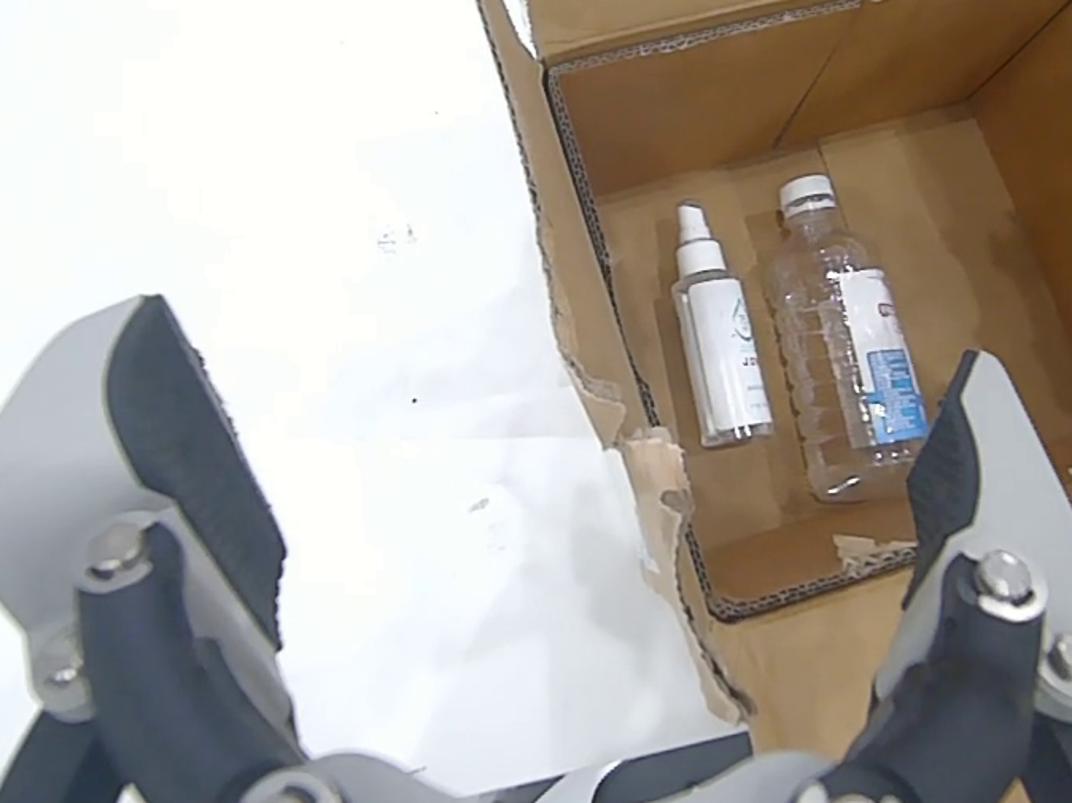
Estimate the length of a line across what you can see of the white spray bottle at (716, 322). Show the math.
Physical span: about 13.8 cm
Endpoints: (693, 203), (739, 440)
Apparent span = sqrt((739 - 693)^2 + (440 - 203)^2) = 241 px
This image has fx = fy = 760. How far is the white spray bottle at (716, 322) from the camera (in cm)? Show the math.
Depth = focal length * physical span / apparent span = 760 * 13.8 / 241 = 43.5 cm
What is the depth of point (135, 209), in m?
0.459
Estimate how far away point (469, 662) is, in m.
0.414
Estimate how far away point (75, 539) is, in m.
0.086
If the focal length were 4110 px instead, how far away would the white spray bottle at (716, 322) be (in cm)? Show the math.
Depth = focal length * physical span / apparent span = 4110 * 13.8 / 241 = 235.3 cm
